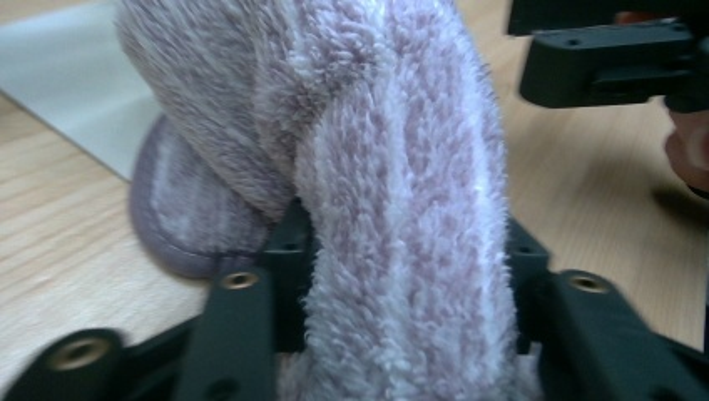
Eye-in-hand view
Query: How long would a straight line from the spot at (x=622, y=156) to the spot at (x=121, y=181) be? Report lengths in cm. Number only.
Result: 25.5
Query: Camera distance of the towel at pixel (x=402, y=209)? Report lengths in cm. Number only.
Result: 6.6
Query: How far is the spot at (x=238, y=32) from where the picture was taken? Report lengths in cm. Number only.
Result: 8.2
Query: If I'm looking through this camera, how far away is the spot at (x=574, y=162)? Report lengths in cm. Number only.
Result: 19.7
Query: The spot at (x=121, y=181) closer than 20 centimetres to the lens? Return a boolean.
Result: true
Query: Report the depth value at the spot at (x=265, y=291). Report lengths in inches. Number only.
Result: 2.7
